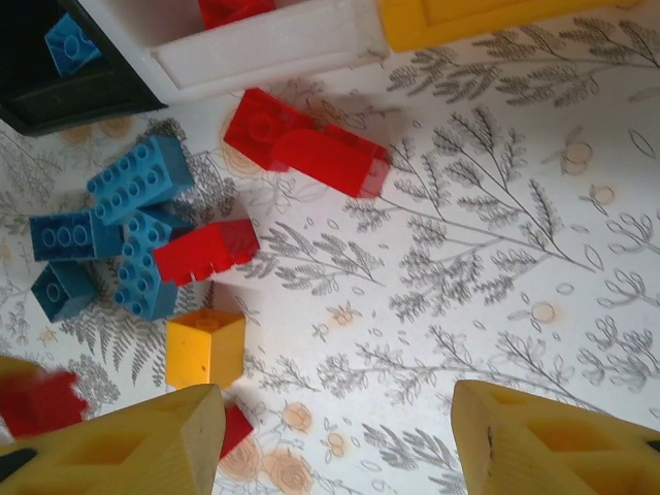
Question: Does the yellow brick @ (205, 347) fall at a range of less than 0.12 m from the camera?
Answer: No

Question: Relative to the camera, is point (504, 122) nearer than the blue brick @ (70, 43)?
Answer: Yes

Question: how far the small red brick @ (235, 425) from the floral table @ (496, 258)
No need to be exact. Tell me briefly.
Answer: Roughly 0.18 m in a straight line.

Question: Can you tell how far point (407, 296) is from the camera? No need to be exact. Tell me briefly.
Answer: I'd say 0.20 m.

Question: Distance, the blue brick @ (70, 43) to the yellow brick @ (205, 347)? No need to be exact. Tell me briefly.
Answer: Around 0.20 m.

